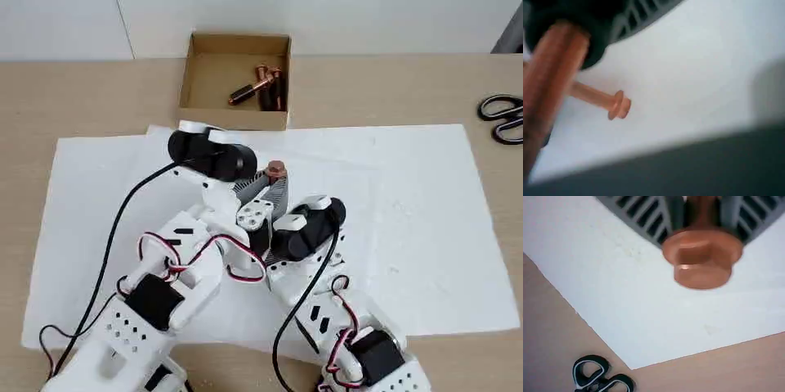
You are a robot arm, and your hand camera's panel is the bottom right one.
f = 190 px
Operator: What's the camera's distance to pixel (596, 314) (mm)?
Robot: 278 millimeters
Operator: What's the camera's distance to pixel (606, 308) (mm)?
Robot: 276 millimeters
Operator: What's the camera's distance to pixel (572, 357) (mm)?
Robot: 238 millimeters
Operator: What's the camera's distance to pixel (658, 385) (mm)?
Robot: 257 millimeters
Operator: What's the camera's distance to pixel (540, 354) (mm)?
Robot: 228 millimeters
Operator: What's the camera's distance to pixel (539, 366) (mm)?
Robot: 221 millimeters
